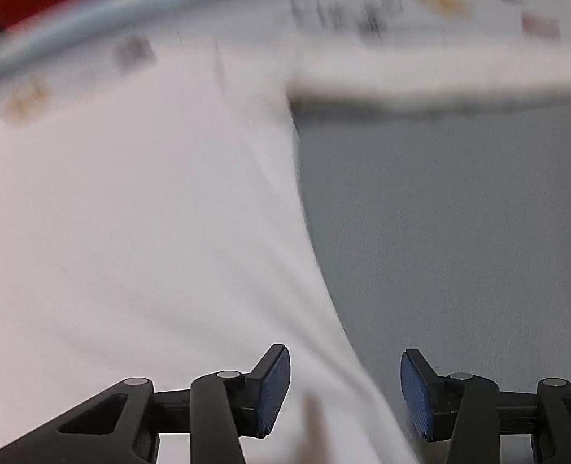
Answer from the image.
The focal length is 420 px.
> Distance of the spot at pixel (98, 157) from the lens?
35.5 centimeters
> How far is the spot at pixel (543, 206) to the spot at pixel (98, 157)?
36.9 centimeters
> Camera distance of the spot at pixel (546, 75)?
36.4 centimeters
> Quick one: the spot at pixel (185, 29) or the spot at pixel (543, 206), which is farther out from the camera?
the spot at pixel (185, 29)
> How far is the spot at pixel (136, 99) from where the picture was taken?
41.6 centimeters
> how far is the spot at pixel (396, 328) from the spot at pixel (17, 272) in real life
27.9 centimeters
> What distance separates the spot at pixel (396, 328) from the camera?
22.0 centimeters
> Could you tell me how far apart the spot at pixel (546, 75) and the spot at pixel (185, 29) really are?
46.8 centimeters
